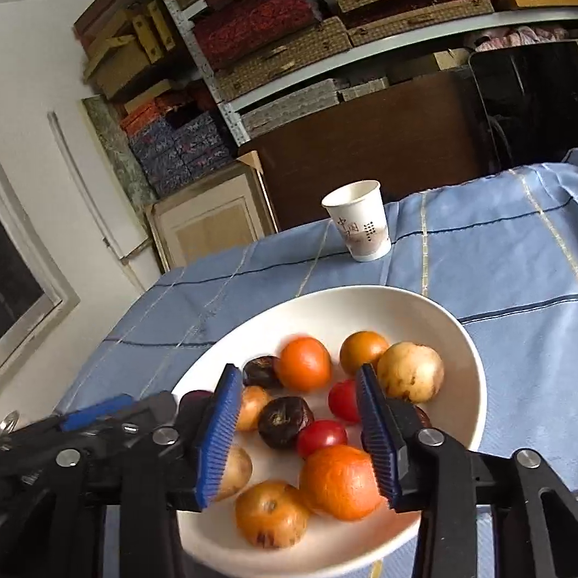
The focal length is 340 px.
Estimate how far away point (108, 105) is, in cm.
135.3
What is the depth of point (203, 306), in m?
0.504
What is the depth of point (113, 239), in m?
1.405
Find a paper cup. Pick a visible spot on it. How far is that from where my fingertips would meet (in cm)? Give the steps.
Where the fingertips would meet: at (303, 381), depth: about 12.9 cm
Paper cup: at (354, 206), depth: about 36.8 cm
Ahead = object depth - fingertip depth = 36.8 - 12.9 = 23.9 cm
Right of the fingertips: about 5.9 cm
Down from the fingertips: about -12.7 cm
Straight-line distance = sqrt(ahead^2 + right^2 + down^2) = sqrt(23.9^2 + 5.9^2 + (-12.7)^2) = 27.7 cm
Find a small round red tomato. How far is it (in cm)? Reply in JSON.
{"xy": [342, 397], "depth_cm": 21.3}
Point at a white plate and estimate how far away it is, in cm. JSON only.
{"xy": [332, 548], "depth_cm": 14.2}
